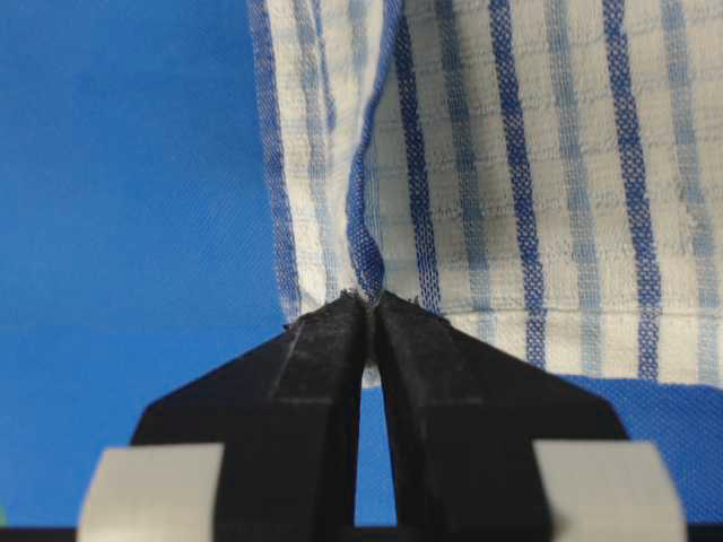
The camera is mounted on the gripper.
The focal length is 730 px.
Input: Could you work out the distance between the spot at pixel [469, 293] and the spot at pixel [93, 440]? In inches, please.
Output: 5.7
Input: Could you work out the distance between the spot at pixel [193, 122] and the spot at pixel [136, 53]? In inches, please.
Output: 1.1
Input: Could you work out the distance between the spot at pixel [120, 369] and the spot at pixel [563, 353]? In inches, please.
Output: 5.6
